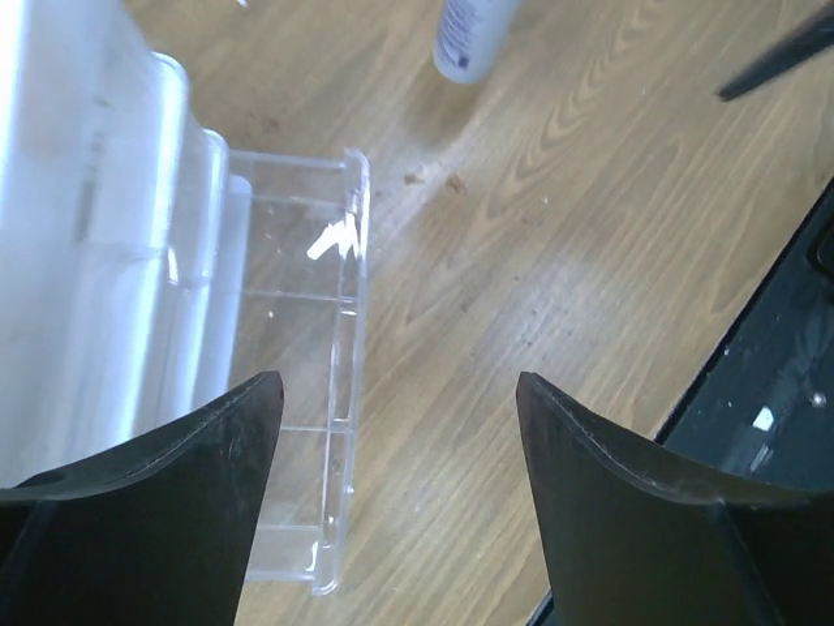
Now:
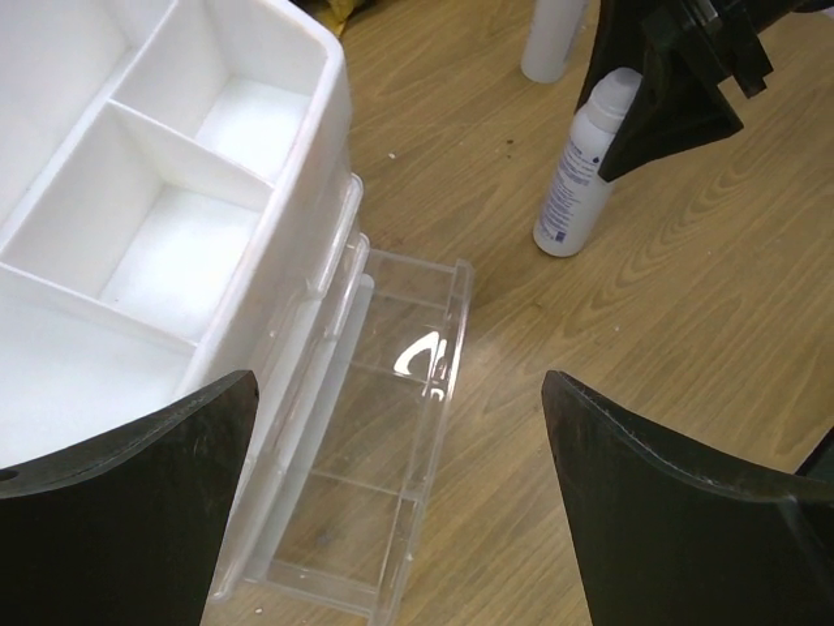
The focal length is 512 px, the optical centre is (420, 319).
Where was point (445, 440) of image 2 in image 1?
[367, 360]
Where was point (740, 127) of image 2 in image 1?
out of view
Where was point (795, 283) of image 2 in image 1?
[735, 118]
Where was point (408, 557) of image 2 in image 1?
[348, 490]
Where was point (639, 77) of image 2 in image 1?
out of view
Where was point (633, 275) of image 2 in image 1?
[560, 131]
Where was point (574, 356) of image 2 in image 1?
[500, 240]
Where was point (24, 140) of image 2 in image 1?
out of view
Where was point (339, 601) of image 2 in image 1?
[283, 548]
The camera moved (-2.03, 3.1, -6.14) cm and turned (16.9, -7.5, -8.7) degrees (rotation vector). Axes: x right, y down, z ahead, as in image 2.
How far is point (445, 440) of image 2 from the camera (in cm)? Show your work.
Match in image 1: (367, 360)
Lens distortion: small
Without the rotation = (367, 360) rotated by (-16.9, 7.5, 8.7) degrees = (415, 515)
Shift in y = 515 - 440 = 75 px
Pixels from centre = 515 - 319 = 196 px
Depth = (focal length * move down - pixels from centre * move ahead) / shift = (512 * 3.1 - 196 * (-6.14)) / 75 = (1587.2 - (-1203.44)) / 75 = 2790.64 / 75 = 37.2 cm
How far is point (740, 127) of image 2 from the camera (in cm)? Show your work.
Match in image 1: out of view, so can't triangulate
Depth ≈ 27.7 cm
